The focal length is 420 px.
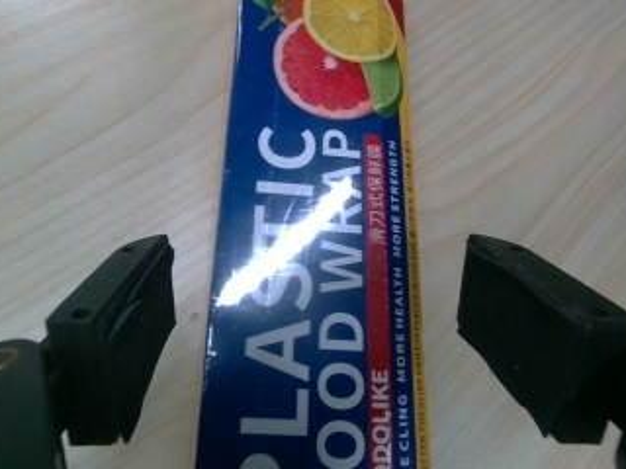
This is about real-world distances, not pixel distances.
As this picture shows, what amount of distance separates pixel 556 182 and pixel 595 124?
45 mm

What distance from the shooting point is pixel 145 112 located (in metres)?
0.15

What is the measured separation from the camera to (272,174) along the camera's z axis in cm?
10.2

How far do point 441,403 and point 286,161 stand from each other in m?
0.10

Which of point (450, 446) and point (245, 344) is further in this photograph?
point (450, 446)

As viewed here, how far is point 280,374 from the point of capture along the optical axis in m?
0.09

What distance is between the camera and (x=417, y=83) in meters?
0.19

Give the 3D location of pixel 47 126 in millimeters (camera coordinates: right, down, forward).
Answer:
(-92, -38, 138)

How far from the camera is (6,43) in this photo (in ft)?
0.47

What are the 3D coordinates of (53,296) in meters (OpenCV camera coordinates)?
(-0.081, 0.019, 0.124)

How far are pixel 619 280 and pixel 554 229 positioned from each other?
0.04 m

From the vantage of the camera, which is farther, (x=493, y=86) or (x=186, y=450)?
(x=493, y=86)

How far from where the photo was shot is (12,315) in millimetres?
120

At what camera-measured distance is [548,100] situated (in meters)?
0.21

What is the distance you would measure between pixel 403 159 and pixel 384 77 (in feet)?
0.08

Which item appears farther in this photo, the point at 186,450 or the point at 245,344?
the point at 186,450

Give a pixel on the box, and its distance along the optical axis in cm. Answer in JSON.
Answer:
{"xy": [315, 272], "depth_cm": 9.7}

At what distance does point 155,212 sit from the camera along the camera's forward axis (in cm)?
14.0
